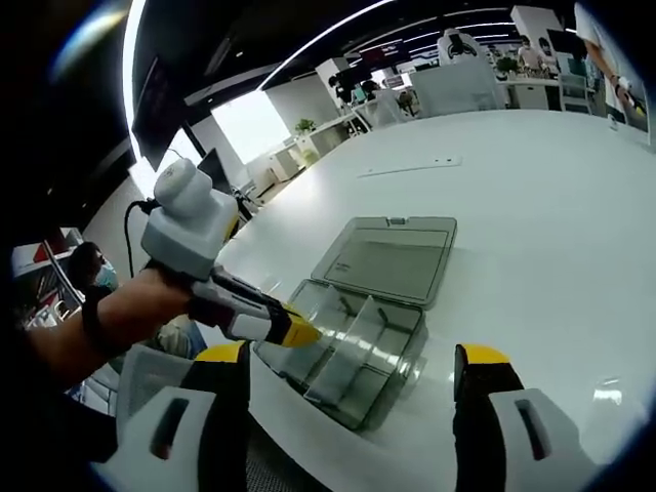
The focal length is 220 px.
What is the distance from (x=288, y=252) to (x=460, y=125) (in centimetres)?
72.9

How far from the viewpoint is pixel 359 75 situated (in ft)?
9.344

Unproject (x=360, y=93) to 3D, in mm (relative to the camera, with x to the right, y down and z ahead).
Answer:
(293, -2938, 3298)

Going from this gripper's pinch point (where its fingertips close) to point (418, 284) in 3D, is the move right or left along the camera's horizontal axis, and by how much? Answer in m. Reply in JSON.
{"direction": "right", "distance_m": 0.062}

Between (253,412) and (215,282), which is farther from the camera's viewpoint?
(253,412)

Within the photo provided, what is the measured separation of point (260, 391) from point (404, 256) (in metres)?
0.250

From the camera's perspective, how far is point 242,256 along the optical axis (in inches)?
22.54

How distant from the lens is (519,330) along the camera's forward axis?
14.2cm

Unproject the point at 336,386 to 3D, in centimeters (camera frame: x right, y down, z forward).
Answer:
(-0.7, 12.8, 17.2)

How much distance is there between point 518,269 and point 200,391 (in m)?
0.284

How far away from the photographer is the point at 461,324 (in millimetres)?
182

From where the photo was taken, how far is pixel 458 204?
0.315 metres

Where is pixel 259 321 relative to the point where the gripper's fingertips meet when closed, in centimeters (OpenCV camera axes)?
(-7.6, -0.1, 2.1)

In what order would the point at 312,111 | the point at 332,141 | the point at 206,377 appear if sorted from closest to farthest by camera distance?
1. the point at 206,377
2. the point at 332,141
3. the point at 312,111

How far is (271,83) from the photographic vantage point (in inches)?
161.12

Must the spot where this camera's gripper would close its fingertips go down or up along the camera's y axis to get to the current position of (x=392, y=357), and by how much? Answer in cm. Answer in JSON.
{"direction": "down", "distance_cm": 5.2}

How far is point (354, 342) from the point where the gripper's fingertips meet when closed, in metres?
0.063

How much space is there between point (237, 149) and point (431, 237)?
16.360 ft

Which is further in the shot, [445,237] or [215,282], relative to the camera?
[445,237]

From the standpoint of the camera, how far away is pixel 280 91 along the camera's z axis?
4332 millimetres

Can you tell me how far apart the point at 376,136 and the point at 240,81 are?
15.912 feet

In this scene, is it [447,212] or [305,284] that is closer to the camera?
[305,284]

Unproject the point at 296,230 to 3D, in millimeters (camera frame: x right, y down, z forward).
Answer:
(-118, -48, 523)

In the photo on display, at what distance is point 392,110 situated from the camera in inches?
71.54

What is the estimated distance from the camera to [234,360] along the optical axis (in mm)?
78

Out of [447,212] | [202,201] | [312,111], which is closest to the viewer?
[202,201]

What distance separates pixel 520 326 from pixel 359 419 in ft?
0.573
